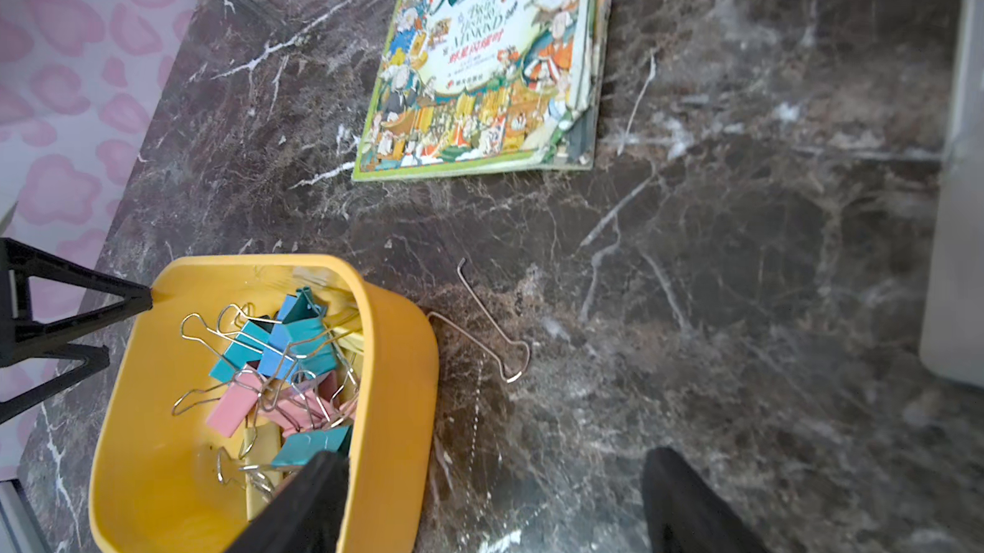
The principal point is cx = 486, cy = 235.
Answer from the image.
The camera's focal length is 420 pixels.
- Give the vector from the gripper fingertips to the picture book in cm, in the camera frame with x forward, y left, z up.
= 18.1, -0.2, 18.2
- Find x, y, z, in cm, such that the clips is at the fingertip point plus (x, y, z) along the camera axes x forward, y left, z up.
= 17.3, 13.2, -1.9
